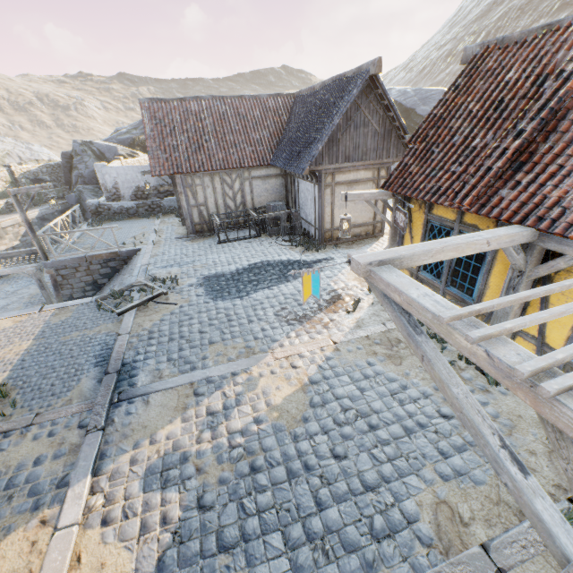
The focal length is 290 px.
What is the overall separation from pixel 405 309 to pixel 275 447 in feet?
10.2

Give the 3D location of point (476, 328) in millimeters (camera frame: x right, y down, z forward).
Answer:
(1582, 346, 2383)

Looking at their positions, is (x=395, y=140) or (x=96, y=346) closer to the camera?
(x=96, y=346)

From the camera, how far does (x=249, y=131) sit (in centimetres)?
1414

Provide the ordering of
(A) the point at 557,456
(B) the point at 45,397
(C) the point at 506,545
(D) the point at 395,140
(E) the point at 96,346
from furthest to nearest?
(D) the point at 395,140 > (E) the point at 96,346 > (B) the point at 45,397 > (C) the point at 506,545 > (A) the point at 557,456

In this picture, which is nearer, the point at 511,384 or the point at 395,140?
the point at 511,384

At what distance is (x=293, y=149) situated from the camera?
1191cm

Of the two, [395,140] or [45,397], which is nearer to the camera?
[45,397]

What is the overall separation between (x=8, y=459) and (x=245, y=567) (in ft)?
13.9

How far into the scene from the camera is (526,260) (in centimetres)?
437

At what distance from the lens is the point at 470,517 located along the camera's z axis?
360 cm

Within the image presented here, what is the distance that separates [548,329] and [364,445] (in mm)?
3462

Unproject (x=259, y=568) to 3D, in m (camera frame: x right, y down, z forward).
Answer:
(-0.31, 3.24, 3.29)

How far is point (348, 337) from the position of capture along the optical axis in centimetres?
674

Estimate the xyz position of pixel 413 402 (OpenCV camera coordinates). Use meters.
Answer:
(2.26, 2.07, 5.11)

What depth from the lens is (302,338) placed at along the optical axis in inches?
269

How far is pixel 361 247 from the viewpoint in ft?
38.2

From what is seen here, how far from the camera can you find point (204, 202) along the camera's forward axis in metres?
13.8

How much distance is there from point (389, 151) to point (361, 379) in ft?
30.5

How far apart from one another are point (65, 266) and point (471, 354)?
15415mm

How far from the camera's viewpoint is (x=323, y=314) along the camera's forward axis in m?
7.65

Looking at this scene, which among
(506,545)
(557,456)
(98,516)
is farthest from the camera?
(98,516)

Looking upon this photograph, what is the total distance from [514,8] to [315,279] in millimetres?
111886
